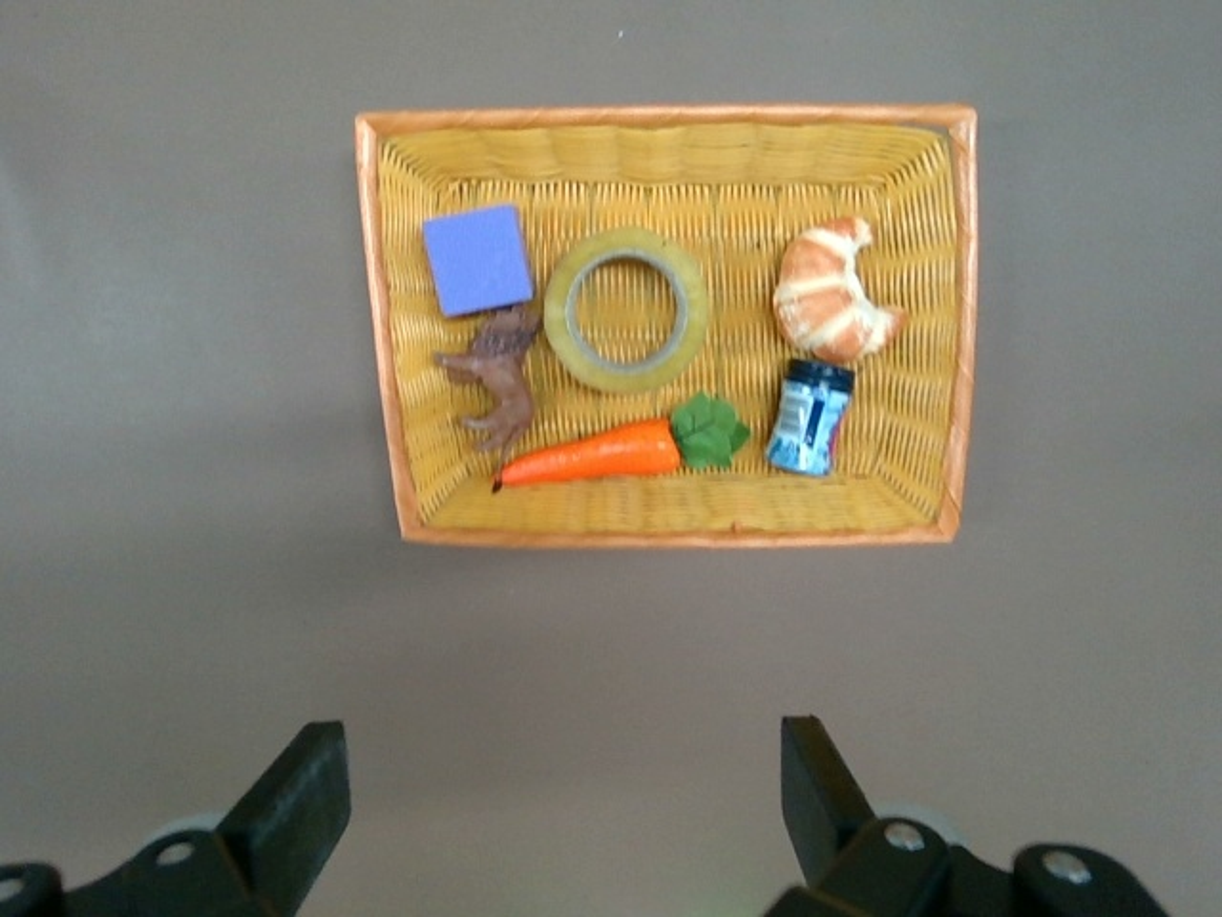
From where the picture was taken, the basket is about 51 centimeters away.
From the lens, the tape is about 50 centimeters away.
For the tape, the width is 11 centimeters.
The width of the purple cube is 6 centimeters.
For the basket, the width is 40 centimeters.
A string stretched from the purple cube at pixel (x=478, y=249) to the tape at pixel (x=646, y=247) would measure 11 centimeters.
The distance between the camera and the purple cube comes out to 47 centimeters.
